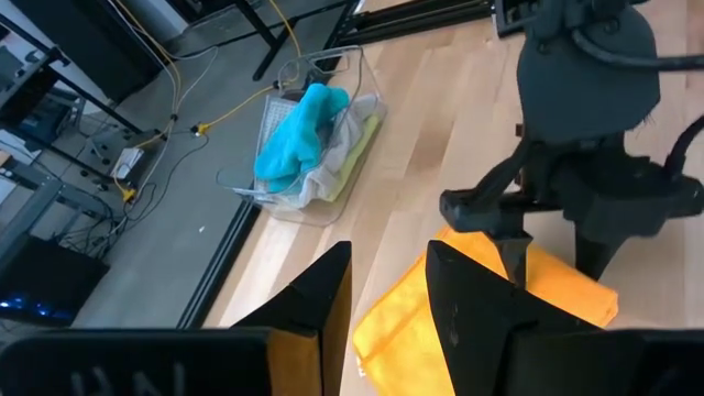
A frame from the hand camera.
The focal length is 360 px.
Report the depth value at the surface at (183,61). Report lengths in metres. 4.250 m
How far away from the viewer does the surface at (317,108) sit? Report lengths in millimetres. 464 mm
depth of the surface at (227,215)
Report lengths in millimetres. 2169 mm
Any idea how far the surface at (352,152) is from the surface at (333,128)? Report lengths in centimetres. 4.5 cm
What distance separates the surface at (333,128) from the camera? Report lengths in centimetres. 49.2 cm
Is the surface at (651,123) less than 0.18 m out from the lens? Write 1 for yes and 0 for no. 0
